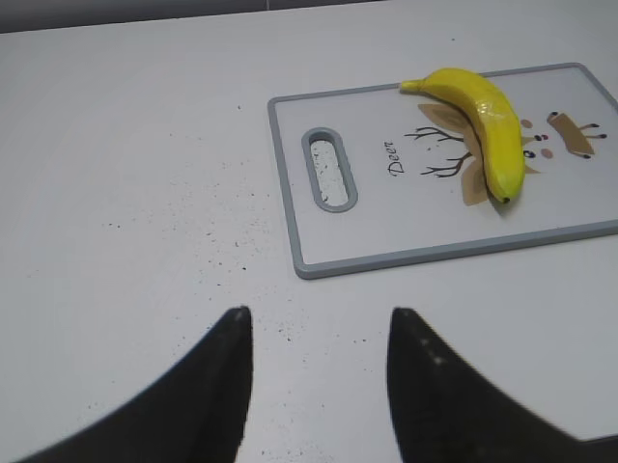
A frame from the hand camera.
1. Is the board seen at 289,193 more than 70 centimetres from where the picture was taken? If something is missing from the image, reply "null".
no
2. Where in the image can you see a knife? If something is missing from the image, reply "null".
null
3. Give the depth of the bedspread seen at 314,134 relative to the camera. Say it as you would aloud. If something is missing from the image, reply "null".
null
